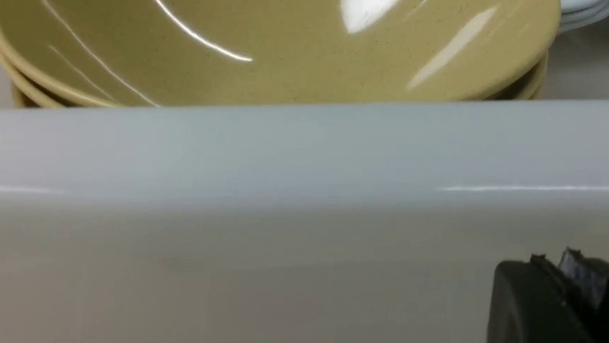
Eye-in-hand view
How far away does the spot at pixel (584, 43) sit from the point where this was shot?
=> 44 centimeters
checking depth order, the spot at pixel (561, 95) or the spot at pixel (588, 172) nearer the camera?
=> The spot at pixel (588, 172)
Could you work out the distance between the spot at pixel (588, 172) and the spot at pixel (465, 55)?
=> 16 centimeters
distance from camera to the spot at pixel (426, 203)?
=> 12 centimeters
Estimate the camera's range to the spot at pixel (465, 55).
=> 28 centimeters
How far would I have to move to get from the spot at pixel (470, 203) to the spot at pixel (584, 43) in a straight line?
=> 36 centimeters
